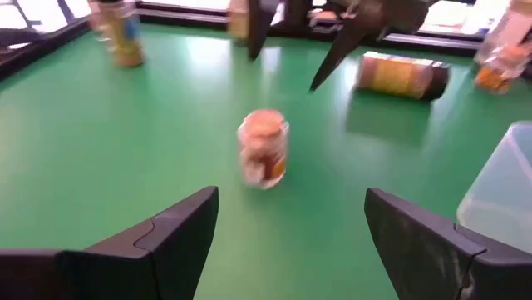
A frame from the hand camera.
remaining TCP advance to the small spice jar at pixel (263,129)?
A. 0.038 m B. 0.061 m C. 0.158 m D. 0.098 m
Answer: D
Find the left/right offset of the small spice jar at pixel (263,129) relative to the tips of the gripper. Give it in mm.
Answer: 15 mm to the left.
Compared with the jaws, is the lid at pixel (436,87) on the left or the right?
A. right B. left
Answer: A
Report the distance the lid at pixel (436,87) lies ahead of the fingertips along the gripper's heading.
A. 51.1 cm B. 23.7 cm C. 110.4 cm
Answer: B
